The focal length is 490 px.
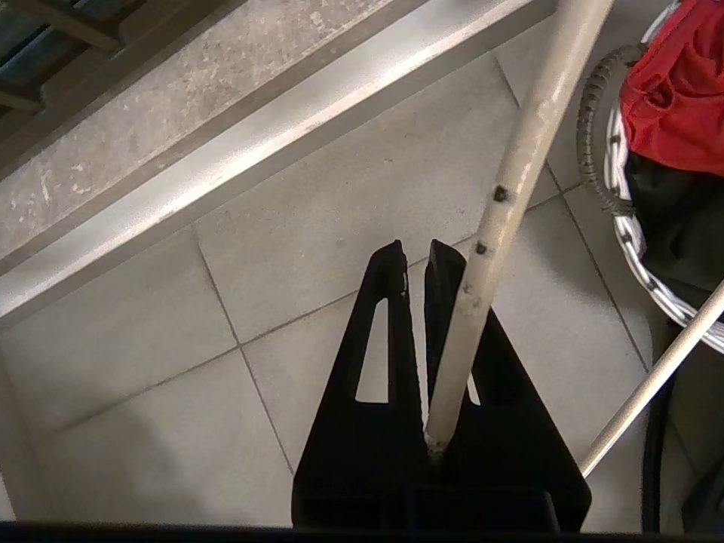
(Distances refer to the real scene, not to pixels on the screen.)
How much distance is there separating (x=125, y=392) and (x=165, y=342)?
15.3 cm

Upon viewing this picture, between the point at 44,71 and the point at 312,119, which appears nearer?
the point at 44,71

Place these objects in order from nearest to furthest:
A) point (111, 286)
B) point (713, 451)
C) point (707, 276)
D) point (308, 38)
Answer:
point (707, 276) → point (308, 38) → point (713, 451) → point (111, 286)

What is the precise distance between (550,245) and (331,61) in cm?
41.0

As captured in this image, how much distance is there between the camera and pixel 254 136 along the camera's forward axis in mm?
730

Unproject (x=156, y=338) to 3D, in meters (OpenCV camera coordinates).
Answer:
(-0.408, 0.134, 0.971)

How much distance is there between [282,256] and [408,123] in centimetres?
31.5

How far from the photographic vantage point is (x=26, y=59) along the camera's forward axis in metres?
0.537

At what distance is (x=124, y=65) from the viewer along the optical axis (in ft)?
1.822

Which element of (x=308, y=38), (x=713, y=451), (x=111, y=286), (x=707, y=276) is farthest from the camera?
(x=111, y=286)

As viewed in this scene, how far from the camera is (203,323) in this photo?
3.061 feet

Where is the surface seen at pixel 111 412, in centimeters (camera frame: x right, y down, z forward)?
(-52.1, 29.3, 101.7)

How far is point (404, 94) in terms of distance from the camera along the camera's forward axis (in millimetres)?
764

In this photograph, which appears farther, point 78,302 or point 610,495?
point 78,302

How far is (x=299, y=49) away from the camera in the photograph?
0.535 m

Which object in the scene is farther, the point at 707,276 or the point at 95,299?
the point at 95,299

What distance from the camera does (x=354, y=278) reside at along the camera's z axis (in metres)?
0.829

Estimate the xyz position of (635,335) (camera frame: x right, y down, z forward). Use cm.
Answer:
(39.4, 9.2, 69.3)

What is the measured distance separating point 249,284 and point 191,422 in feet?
1.005

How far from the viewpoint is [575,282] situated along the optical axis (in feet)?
2.350

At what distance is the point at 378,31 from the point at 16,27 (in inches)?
14.58

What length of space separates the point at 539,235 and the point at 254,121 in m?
0.447

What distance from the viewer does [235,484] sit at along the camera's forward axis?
928 mm
